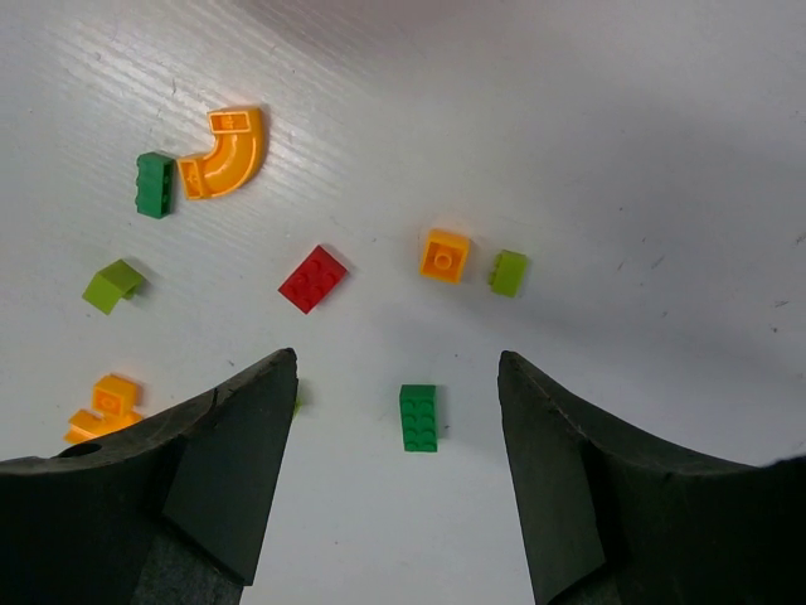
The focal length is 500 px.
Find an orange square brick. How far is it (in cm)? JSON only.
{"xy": [446, 252], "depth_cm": 18.6}
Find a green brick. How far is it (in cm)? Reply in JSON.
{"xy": [418, 397], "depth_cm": 22.0}
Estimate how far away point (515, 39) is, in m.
0.162
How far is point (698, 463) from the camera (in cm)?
6.8
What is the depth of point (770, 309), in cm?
19.2
